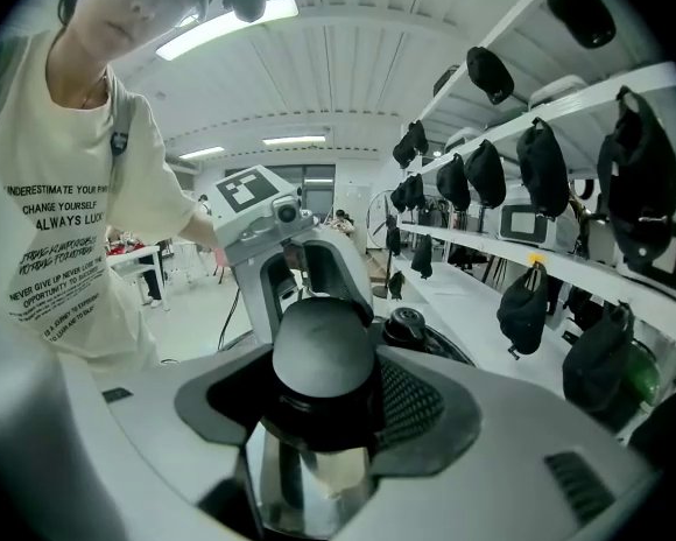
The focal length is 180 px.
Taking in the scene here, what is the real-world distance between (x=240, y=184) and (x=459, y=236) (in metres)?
0.898

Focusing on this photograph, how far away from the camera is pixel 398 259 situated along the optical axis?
1.766 m

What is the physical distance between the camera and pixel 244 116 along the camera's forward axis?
221.9 centimetres

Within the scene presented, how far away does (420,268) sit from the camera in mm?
1057

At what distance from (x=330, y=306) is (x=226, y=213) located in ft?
0.445

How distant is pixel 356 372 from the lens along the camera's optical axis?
0.263ft

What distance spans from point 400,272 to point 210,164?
19.028 feet

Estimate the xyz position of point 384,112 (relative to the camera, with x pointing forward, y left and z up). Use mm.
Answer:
(2298, -812, 2629)

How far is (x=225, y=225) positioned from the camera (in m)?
0.147

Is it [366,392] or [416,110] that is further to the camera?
[416,110]

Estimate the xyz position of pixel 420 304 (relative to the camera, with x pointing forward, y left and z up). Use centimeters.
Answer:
(185.6, -90.9, -38.3)

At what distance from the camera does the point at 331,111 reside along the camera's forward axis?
234.0 centimetres

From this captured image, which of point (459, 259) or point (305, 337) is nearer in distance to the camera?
point (305, 337)

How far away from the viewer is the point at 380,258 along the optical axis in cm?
387.8

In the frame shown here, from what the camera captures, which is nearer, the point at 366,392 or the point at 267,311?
the point at 366,392

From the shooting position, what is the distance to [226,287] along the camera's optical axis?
237.1cm

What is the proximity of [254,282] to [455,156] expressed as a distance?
995mm

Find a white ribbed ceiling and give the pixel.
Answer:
(340, 51)
